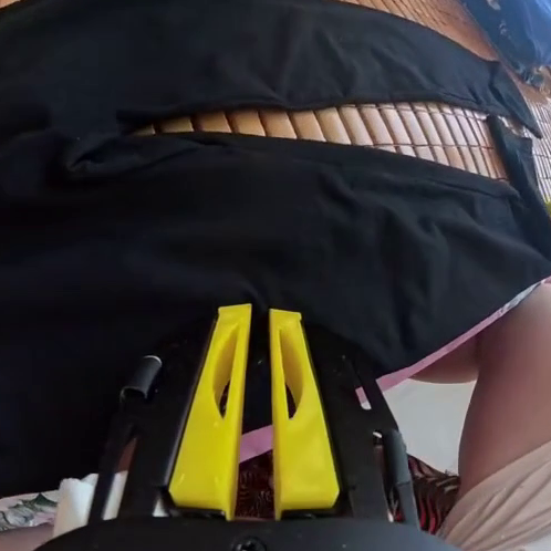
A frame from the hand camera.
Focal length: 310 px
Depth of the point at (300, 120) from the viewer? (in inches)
approximately 10.3 inches
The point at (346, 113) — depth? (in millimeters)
approximately 285 millimeters
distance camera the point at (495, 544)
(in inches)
approximately 7.9 inches
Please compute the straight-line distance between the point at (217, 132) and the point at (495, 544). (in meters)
approximately 0.479 meters
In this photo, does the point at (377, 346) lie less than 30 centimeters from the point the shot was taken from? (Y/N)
Y
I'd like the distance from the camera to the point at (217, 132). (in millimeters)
approximately 225 millimeters
